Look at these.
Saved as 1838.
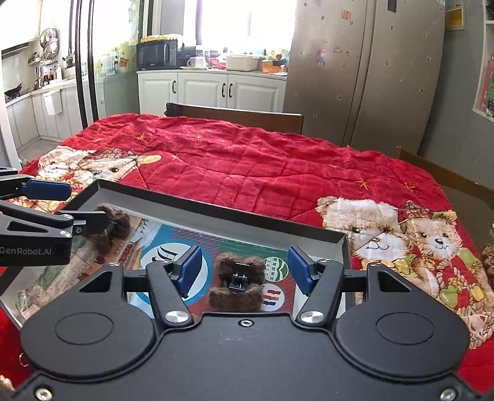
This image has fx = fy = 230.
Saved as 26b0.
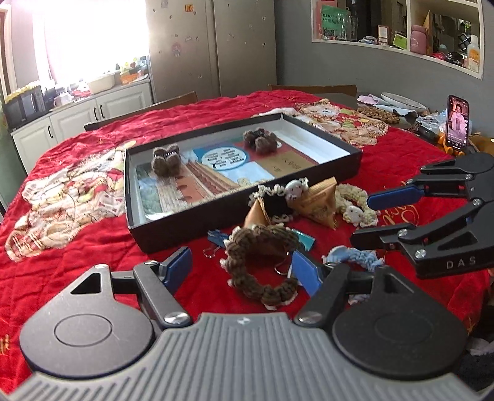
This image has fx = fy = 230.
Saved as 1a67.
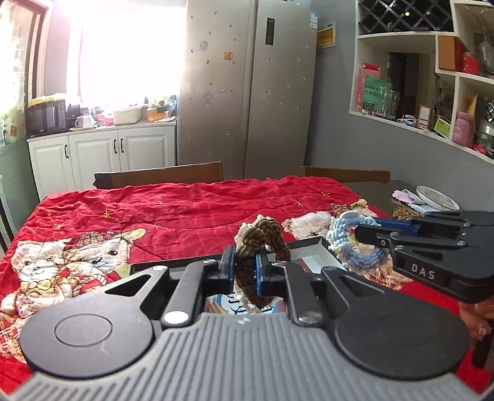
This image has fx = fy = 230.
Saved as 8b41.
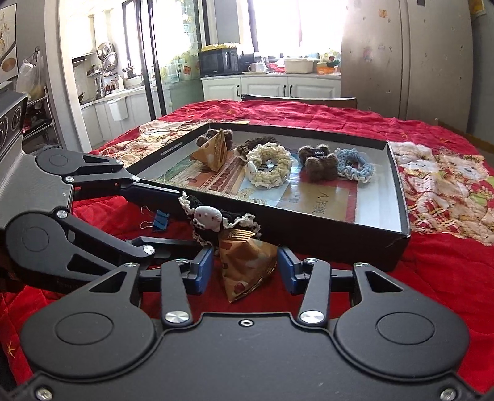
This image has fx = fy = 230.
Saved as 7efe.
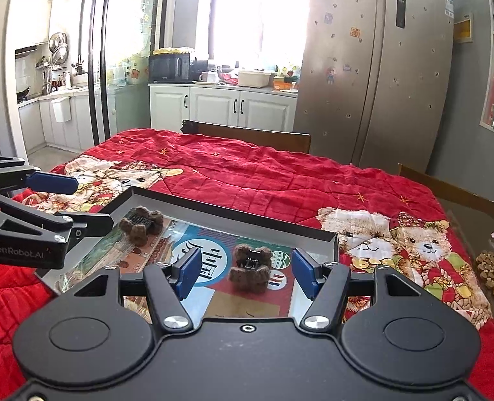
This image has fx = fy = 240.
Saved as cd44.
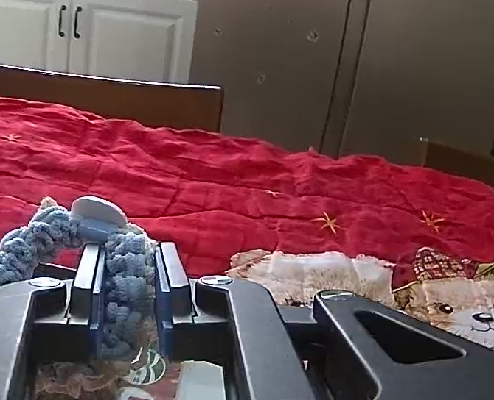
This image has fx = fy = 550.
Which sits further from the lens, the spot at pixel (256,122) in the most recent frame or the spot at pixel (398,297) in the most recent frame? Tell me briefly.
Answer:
The spot at pixel (256,122) in the most recent frame is farther.
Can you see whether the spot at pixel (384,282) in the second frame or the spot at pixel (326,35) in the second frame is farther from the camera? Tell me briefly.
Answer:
Farther: the spot at pixel (326,35) in the second frame
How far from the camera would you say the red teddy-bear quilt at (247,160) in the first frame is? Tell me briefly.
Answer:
About 41 cm.
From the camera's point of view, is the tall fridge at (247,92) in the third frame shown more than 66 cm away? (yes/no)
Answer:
Yes
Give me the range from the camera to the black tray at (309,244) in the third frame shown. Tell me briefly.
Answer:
Estimated at 39 cm.
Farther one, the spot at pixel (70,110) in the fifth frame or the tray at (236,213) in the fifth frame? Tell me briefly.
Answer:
I'd go with the spot at pixel (70,110) in the fifth frame.
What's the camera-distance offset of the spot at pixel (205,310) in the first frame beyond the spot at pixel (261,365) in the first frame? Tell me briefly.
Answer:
14 cm farther.
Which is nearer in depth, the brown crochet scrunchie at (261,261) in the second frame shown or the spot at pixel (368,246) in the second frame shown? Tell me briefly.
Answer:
The spot at pixel (368,246) in the second frame shown is nearer the lens.
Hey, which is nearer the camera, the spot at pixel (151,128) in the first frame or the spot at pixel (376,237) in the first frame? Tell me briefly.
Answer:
The spot at pixel (376,237) in the first frame is closer to the camera.
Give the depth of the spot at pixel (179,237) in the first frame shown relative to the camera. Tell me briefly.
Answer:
The spot at pixel (179,237) in the first frame shown sits about 24 cm away.
